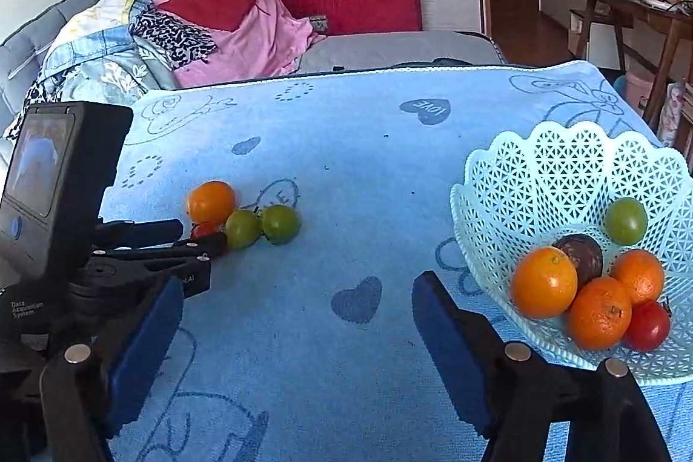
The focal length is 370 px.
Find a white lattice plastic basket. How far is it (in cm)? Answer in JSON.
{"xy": [549, 184], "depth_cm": 23.4}
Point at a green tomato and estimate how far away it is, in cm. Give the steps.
Location: (280, 220)
Edges: (281, 204), (281, 244)
Size in the image = 244 - 204 = 40 px
True size ≈ 3.0 cm
Distance from the camera = focal length × true size / size in the image = 370 × 3.0 / 40 = 27.8 cm
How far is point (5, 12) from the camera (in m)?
1.367
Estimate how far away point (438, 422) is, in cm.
14.8
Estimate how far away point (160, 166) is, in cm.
42.2
